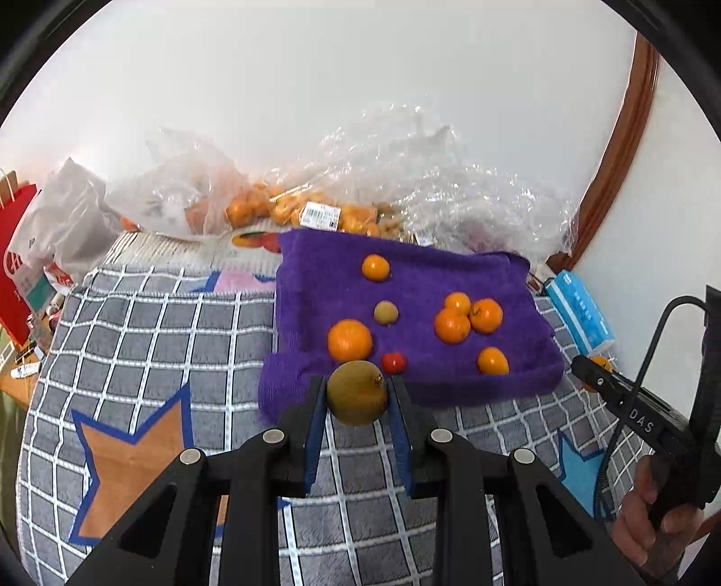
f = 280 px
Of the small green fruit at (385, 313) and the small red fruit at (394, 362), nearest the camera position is the small red fruit.
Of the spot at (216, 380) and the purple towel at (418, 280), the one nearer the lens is the spot at (216, 380).
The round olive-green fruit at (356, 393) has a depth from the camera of 10.6 cm.
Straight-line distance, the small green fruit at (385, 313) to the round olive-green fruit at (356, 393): 18.5 cm.
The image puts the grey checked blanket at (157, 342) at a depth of 21.5 cm.
